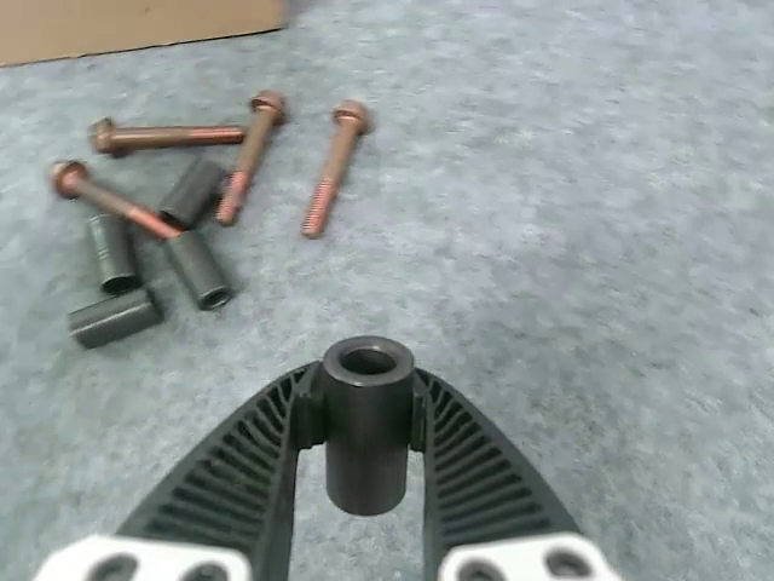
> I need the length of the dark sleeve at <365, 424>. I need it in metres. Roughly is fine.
Roughly 0.04 metres at its longest.
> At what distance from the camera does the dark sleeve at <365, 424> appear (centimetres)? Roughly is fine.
The depth is 12 centimetres.
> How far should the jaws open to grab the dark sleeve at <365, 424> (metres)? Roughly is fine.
Just about 0.02 metres.
